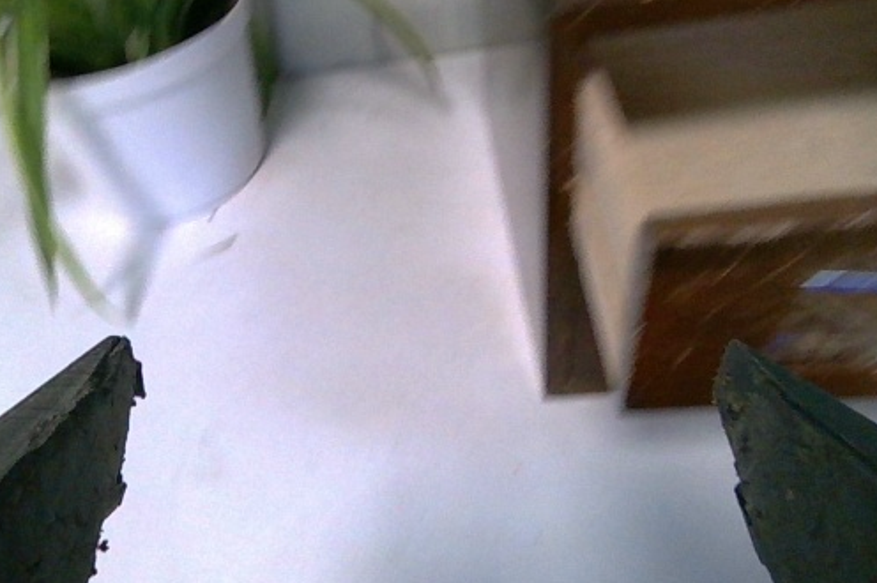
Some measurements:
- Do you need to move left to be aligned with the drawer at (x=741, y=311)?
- nope
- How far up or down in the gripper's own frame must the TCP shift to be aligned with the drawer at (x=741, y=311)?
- Shift 4.8 centimetres down.
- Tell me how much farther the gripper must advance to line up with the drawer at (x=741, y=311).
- Around 7.7 centimetres to go.
